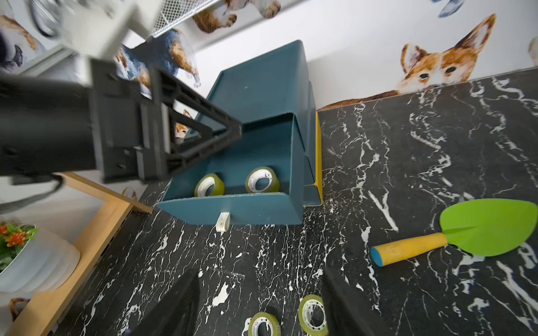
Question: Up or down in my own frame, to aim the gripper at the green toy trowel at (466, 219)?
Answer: down

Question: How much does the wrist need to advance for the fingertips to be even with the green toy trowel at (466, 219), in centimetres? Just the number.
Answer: 15.7

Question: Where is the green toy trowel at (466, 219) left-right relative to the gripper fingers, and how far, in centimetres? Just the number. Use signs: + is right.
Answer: +30.0

